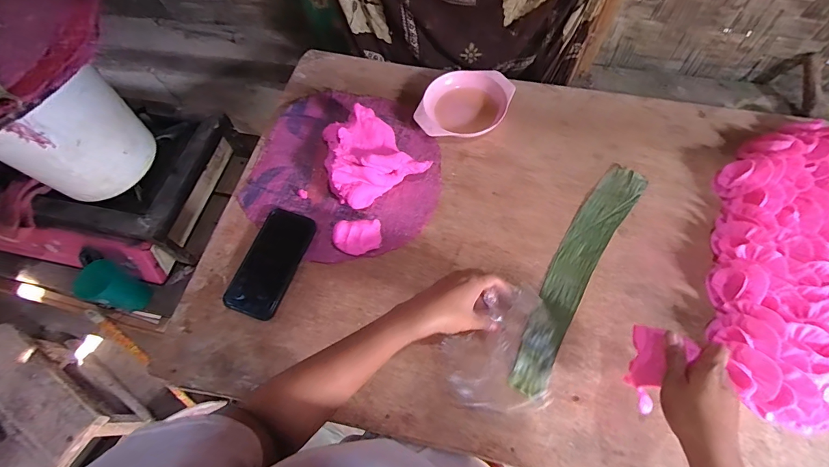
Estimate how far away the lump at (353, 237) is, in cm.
60.2
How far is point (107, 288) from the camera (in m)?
0.745
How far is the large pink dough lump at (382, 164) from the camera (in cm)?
66.2
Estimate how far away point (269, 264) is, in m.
0.597
